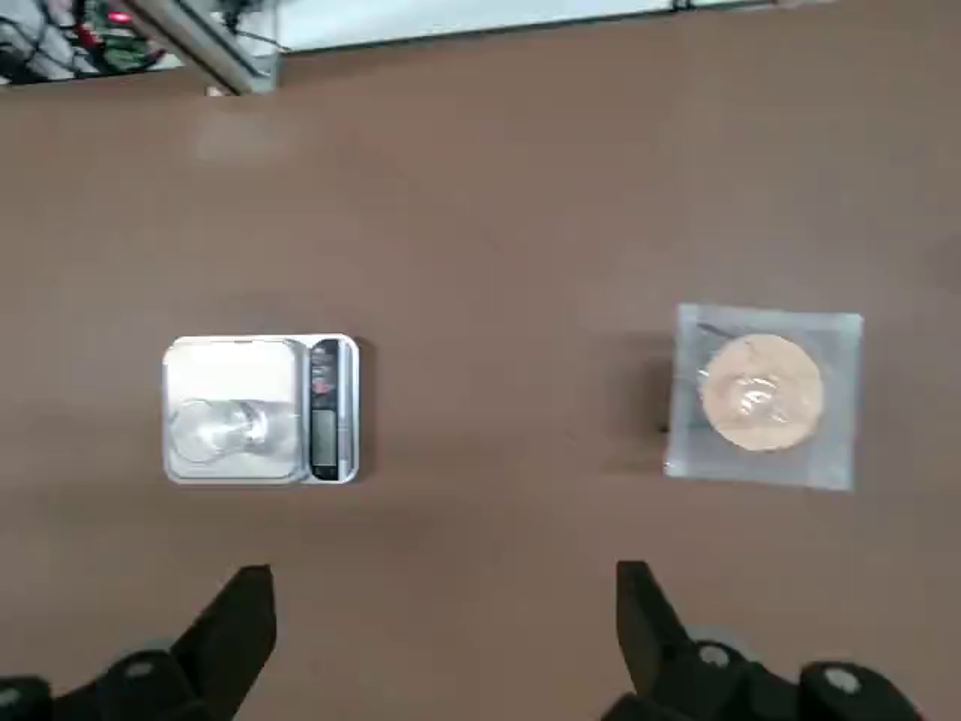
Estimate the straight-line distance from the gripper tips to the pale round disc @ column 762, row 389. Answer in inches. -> 12.9 in
